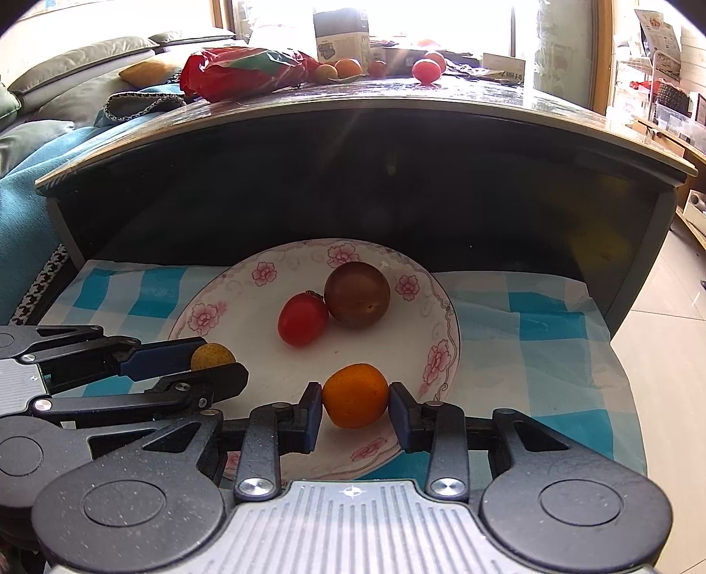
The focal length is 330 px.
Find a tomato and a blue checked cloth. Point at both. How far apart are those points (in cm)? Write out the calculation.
Tomato: at (302, 321), depth: about 19.4 cm
Blue checked cloth: at (538, 353), depth: about 18.2 cm
Offset in the image plane: about 14.8 cm
Depth offset = 19.4 - 18.2 = 1.2 cm
Straight-line distance = sqrt(offset in the image plane^2 + depth offset^2) = sqrt(14.8^2 + 1.2^2) = 14.8 cm
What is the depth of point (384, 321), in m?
0.205
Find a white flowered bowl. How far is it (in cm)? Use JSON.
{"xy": [413, 345], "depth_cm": 18.7}
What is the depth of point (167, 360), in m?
0.153
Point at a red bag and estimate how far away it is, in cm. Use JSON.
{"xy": [216, 74], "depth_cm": 20.3}
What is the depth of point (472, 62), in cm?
52.3
